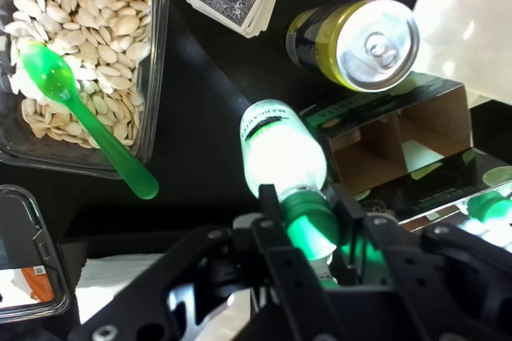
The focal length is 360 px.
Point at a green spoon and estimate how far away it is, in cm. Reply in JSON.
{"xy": [47, 68], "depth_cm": 29.1}
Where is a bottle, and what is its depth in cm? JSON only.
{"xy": [282, 150], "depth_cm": 19.4}
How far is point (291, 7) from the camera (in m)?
0.347
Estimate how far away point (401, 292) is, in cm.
8.7
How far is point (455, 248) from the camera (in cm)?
11.2
